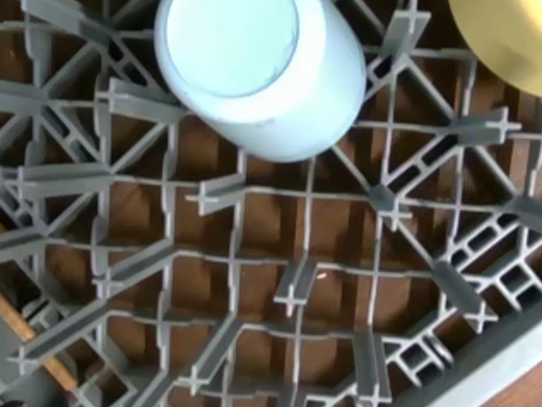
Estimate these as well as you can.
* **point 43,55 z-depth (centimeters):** 30.7
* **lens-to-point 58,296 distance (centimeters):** 32.3
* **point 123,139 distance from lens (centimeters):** 31.0
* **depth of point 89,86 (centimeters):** 30.8
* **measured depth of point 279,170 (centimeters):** 30.6
